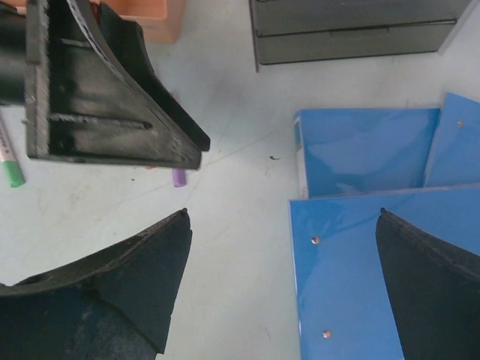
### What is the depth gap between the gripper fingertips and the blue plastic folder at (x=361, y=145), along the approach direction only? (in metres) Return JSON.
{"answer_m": 0.185}

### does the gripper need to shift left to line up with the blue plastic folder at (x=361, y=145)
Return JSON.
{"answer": false}

